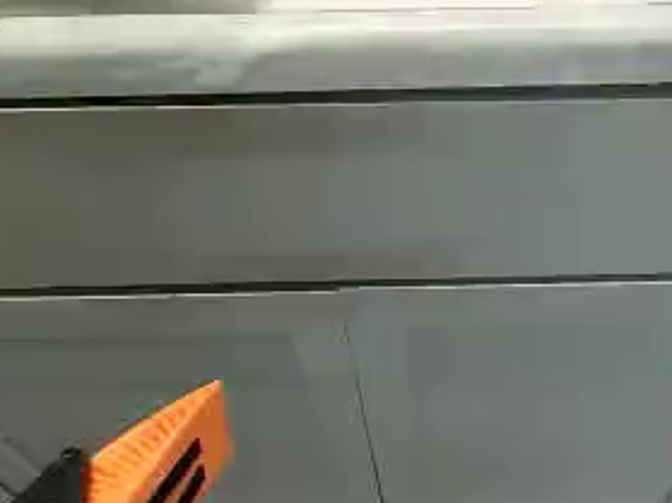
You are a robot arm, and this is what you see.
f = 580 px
1. How far away does point <242, 75> sit from the point where this was shot?
1: 0.336 metres
2: 0.523 metres
1
2. From the camera, how far is point <32, 196>?
1: 0.258 metres
2: 0.420 metres
2
3. Please tell me whether point <665, 135> or the flat rectangular cabinet doors seen at <547, 391> is farther from the camera.
1: point <665, 135>
2: the flat rectangular cabinet doors seen at <547, 391>
2
4. Distance from point <413, 446> to the flat rectangular cabinet doors seen at <547, 391>?
1: 0.387 metres
2: 0.083 metres
3: 0.179 metres
3
5. What's the distance to point <413, 446> from the camera position?
1: 1.364 metres
2: 0.303 metres
3: 0.643 metres
4: 0.143 metres
3
6. Compared with point <160, 282>, is point <405, 102> closer to the camera?
1: No
2: Yes
2
7. Say how far point <246, 417> is from point <405, 102>.
1: 0.406 metres
2: 0.690 metres
1
8. Camera distance of point <246, 417>?
1: 0.619 metres
2: 0.284 metres
1
